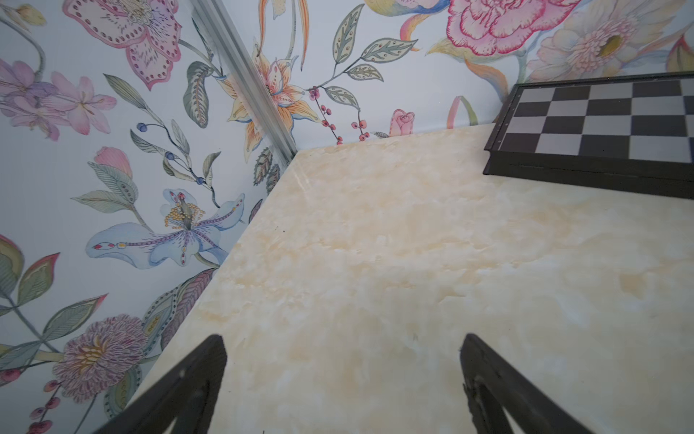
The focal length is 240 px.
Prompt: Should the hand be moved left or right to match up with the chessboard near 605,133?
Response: right

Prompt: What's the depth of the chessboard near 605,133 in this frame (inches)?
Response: 10 in

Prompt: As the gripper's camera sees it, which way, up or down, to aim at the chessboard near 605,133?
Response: up

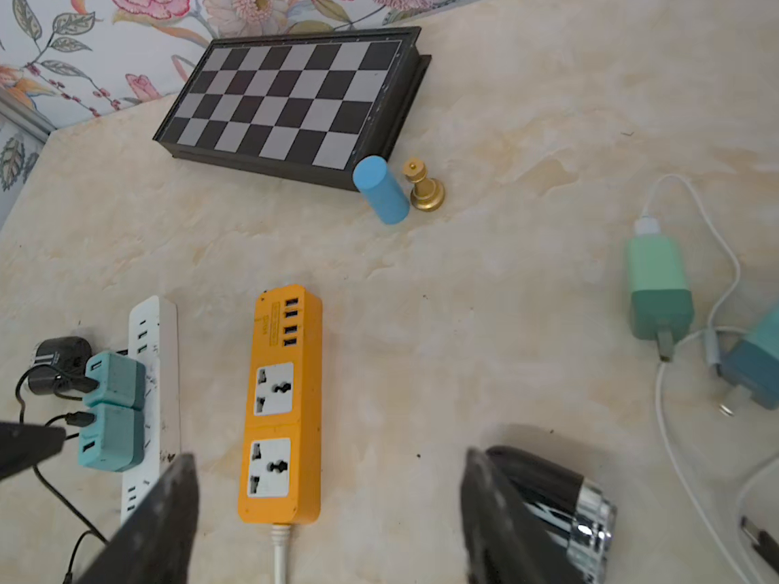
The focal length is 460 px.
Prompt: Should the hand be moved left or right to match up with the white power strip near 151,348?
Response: left

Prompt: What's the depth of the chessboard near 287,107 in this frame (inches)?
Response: 19 in

